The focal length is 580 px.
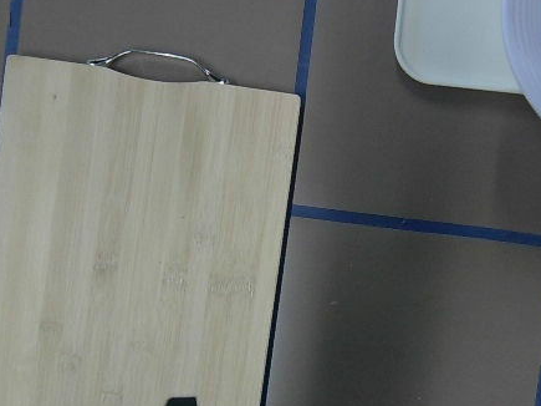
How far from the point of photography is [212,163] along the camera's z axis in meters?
0.480

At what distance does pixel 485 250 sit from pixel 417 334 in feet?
0.300

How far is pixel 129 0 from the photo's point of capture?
494 mm

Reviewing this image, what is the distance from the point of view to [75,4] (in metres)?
0.497

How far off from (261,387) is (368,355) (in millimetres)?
95

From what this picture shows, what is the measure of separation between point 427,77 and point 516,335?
0.756 ft

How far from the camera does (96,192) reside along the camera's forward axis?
1.591 feet

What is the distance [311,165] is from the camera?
0.486 metres

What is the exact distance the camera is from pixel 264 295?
0.479m

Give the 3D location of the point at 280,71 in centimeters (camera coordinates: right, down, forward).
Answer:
(0.9, -10.9, 48.7)

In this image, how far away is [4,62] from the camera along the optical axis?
19.73 inches

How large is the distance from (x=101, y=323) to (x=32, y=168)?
13.8 cm

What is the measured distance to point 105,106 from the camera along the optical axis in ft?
1.591

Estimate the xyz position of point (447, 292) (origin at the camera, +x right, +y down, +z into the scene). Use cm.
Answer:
(15.0, 7.6, 47.8)

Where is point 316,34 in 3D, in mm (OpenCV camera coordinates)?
(39, -140, 485)

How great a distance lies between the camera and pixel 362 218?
0.484 m

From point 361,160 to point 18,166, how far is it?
0.281 metres

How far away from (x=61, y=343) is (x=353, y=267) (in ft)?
0.822
